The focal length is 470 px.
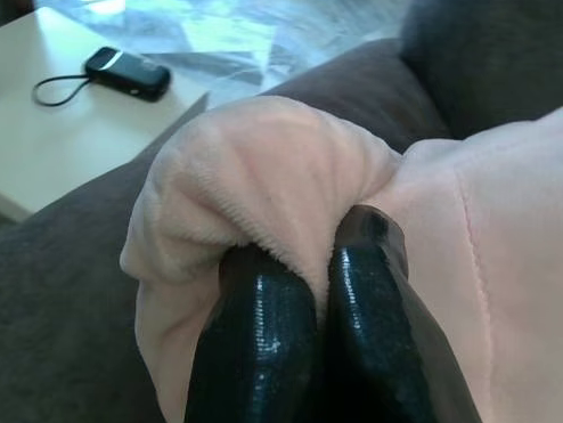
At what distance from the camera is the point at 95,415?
21.8 cm

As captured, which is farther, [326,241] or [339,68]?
[339,68]

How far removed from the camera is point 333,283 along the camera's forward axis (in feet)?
0.217

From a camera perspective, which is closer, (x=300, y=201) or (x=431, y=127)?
(x=300, y=201)

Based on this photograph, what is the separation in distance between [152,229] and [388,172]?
0.054 m

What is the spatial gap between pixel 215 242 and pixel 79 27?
82.8 cm

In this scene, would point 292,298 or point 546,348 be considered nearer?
point 292,298

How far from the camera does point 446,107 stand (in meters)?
0.483

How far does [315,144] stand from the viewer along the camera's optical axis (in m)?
0.084

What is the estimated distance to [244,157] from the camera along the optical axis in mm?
76

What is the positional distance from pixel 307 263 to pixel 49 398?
20.2 centimetres

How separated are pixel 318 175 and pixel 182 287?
0.114 ft

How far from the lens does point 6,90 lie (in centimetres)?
63.2

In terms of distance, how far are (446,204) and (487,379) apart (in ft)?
0.122

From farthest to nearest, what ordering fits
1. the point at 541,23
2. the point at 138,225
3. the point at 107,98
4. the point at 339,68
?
the point at 107,98 > the point at 339,68 > the point at 541,23 > the point at 138,225

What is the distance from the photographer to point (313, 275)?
0.067m

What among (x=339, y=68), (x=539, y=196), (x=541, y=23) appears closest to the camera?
(x=539, y=196)

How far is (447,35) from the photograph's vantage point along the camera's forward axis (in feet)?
1.527

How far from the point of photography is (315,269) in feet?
0.222

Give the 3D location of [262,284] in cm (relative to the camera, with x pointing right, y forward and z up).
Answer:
(-0.3, 6.3, -1.0)

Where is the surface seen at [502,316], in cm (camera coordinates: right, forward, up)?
(4.7, 9.9, -2.2)

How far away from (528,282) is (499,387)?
0.076 ft

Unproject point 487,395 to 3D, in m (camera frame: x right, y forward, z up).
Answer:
(0.042, 0.094, -0.037)
